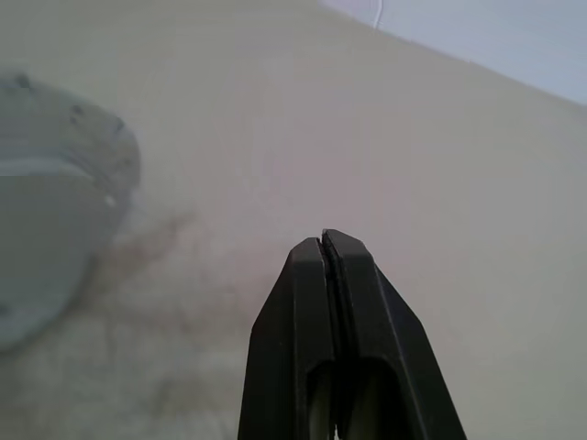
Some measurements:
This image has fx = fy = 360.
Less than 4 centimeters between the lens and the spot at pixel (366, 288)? Nope.
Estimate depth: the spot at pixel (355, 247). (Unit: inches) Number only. 3.2
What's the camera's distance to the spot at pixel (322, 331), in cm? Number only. 6.2
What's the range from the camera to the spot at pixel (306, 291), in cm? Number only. 6.9
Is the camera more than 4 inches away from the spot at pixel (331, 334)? Nope.
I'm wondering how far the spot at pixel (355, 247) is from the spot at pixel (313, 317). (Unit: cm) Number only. 2.3
